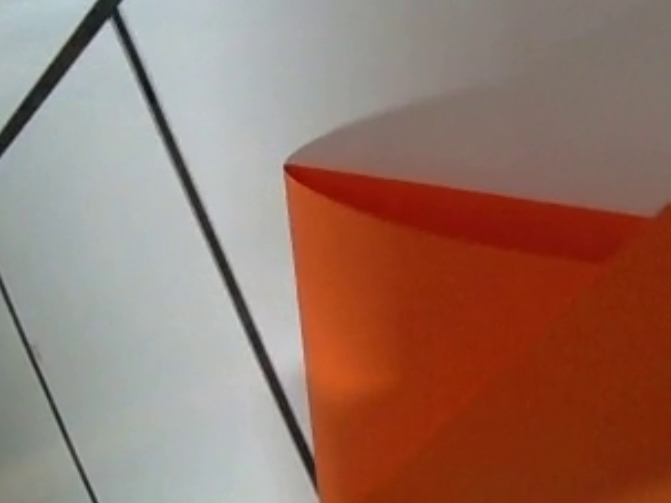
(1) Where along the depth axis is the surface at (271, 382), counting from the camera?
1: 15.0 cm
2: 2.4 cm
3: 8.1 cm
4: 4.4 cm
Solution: 1
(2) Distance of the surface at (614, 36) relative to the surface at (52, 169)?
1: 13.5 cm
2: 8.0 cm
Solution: 1
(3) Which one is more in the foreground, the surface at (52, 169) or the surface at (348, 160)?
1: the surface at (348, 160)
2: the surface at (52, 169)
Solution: 1
